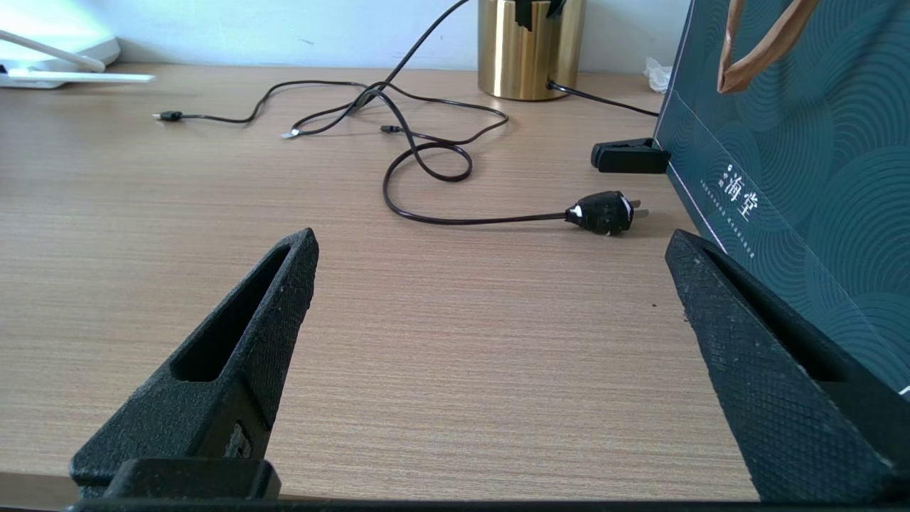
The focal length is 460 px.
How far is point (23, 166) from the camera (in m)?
0.40
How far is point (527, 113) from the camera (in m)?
0.48
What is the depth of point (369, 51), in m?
0.59
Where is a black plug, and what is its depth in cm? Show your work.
Position in the image: (605, 212)
Opposite edges: (606, 191), (606, 234)
Apparent size = 234 − 191 = 43 px
True size ≈ 2.8 cm
Distance from the camera = focal length × true size ÷ apparent size = 460 × 2.8 ÷ 43 = 30.0 cm
